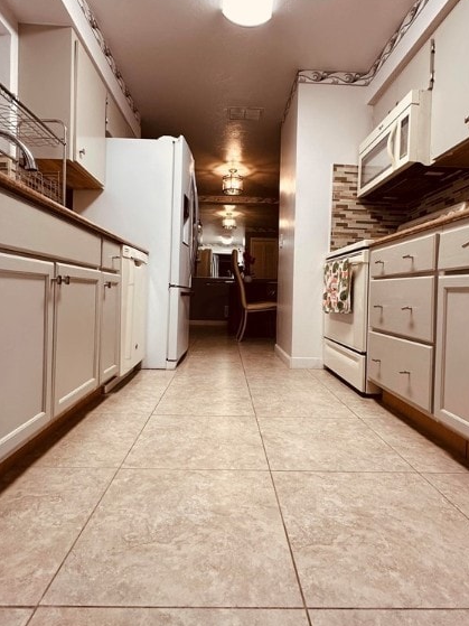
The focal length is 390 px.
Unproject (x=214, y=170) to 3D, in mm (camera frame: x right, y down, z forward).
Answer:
(-304, -2132, 5670)

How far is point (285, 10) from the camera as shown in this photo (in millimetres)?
2272

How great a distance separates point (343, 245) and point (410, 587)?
251 cm

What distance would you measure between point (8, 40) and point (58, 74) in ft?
0.94

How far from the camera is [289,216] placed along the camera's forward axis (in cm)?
328

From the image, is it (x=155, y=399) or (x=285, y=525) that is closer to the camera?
(x=285, y=525)

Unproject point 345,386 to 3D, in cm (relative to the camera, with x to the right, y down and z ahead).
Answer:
(69, 45, 243)

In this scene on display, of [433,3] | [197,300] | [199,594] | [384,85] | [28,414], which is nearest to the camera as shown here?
[199,594]

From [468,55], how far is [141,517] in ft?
7.59

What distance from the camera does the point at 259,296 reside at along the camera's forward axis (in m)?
6.19

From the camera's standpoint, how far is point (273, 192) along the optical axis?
22.2 ft

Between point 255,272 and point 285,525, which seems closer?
point 285,525

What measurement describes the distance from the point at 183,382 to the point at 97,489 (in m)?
1.36

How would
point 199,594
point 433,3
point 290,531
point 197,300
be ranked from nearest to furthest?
1. point 199,594
2. point 290,531
3. point 433,3
4. point 197,300

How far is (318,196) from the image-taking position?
2.99m

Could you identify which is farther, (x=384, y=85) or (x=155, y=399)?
(x=384, y=85)

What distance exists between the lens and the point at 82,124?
2.31 m

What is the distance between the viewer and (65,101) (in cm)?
215

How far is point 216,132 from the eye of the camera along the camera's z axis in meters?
4.27

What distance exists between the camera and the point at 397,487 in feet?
3.72

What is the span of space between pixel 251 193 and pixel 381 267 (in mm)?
5236

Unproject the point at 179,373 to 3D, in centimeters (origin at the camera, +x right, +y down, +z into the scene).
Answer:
(-39, 42, 272)

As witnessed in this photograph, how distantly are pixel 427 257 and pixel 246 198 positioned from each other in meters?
5.76
